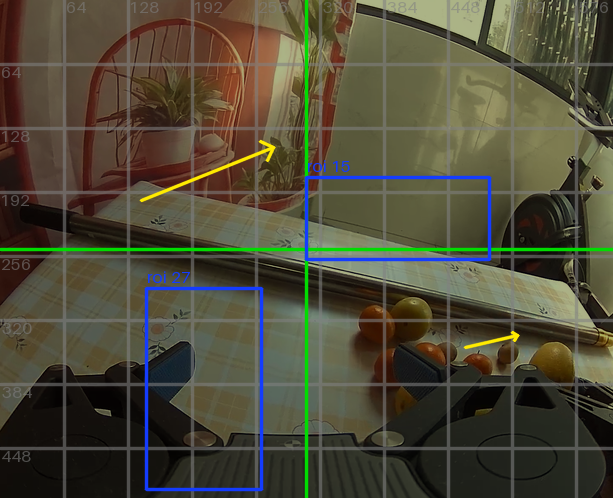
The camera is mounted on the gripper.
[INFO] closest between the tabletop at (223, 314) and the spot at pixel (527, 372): the spot at pixel (527, 372)
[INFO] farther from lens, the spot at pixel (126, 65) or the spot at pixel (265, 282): the spot at pixel (126, 65)
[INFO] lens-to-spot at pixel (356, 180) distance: 1413 millimetres
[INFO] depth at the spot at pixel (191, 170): 720 millimetres
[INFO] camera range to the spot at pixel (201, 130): 689 millimetres
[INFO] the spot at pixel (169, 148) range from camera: 636 millimetres
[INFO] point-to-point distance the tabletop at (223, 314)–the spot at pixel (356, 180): 1206 millimetres
